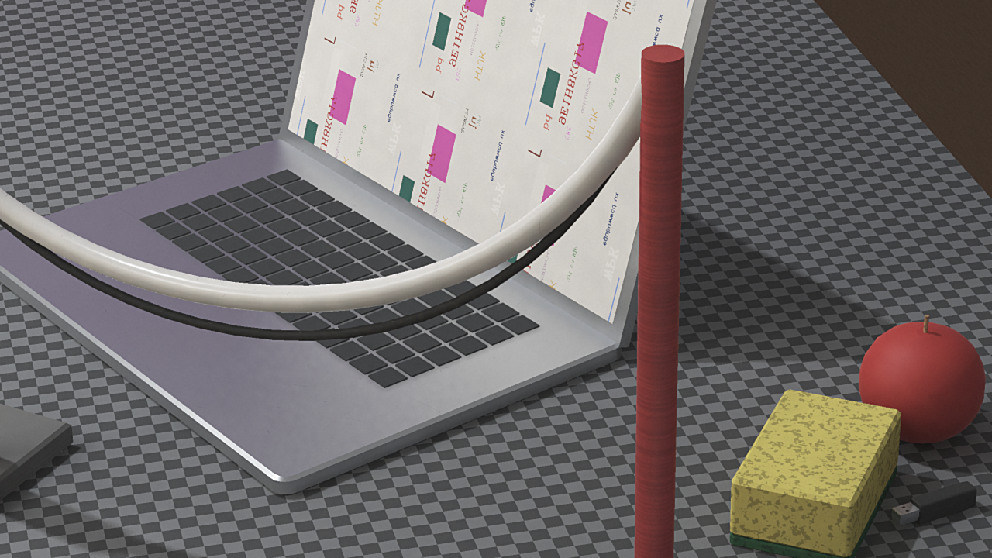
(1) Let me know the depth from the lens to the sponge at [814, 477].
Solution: 1.4 m
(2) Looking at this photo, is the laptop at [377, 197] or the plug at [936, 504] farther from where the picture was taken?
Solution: the laptop
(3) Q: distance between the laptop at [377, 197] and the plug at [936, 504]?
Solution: 0.5 m
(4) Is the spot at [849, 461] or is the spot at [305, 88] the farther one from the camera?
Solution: the spot at [305, 88]
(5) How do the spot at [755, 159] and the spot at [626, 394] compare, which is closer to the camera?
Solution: the spot at [626, 394]
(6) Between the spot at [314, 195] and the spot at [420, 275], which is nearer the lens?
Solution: the spot at [420, 275]
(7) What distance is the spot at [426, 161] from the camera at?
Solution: 1.7 m
